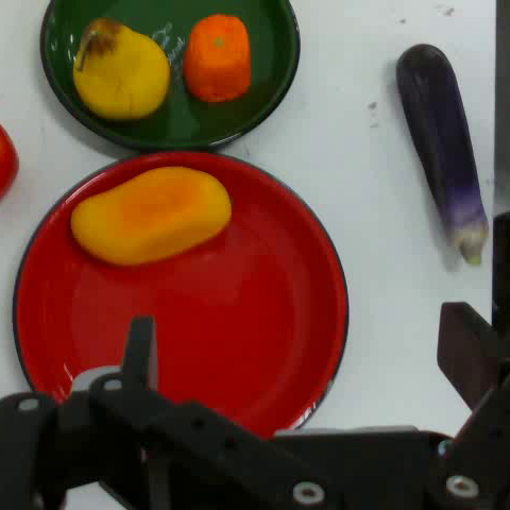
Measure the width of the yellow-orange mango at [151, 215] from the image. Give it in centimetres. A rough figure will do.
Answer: 7 cm.
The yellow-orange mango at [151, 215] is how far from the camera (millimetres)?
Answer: 472 mm.
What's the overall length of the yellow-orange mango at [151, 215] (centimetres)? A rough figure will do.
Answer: 12 cm.
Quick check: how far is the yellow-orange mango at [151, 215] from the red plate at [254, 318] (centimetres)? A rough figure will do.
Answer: 12 cm.
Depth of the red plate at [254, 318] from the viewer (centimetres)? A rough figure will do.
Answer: 50 cm.
